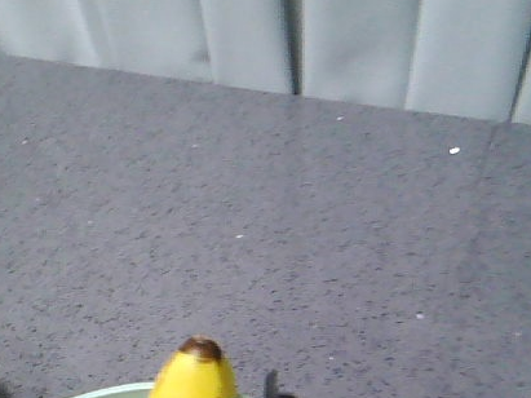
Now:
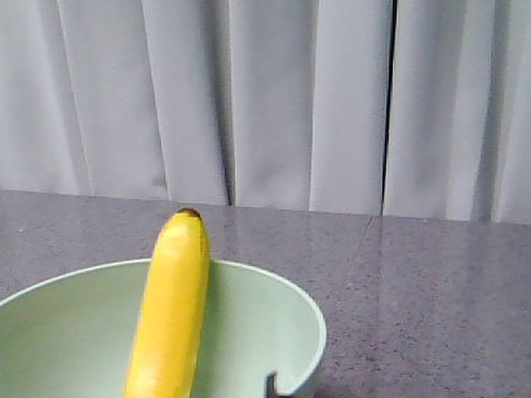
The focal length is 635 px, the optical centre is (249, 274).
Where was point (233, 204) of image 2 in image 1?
[299, 93]
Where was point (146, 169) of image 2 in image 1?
[183, 41]
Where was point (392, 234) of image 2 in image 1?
[524, 168]
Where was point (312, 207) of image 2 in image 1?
[409, 104]
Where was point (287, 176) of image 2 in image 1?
[377, 59]
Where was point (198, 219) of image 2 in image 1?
[212, 363]
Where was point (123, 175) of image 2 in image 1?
[152, 46]
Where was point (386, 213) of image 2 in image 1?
[518, 120]
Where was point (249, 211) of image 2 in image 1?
[321, 107]
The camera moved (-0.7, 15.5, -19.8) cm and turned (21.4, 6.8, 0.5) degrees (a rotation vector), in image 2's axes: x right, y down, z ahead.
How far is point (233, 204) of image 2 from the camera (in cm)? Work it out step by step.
Same point in image 1: (299, 93)
Lens distortion: small
Without the rotation = (299, 93) rotated by (-21.4, -6.8, -0.5) degrees = (222, 335)
Parallax in y = 335 − 204 = 131 px
Pixels from centre = 335 − 274 = 61 px
Depth = (focal length × move down − pixels from centre × move ahead) / parallax = (635 × 15.5 − 61 × (-19.8)) / 131 = (9842.5 − (-1207.8)) / 131 = 11050.3 / 131 = 84.4 cm
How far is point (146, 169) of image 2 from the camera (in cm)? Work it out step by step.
Same point in image 1: (183, 41)
Lens distortion: small
Without the rotation = (183, 41) rotated by (-21.4, -6.8, -0.5) degrees = (110, 287)
Parallax in y = 287 − 169 = 118 px
Pixels from centre = 287 − 274 = 13 px
Depth = (focal length × move down − pixels from centre × move ahead) / parallax = (635 × 15.5 − 13 × (-19.8)) / 118 = (9842.5 − (-257.4)) / 118 = 10099.9 / 118 = 85.6 cm
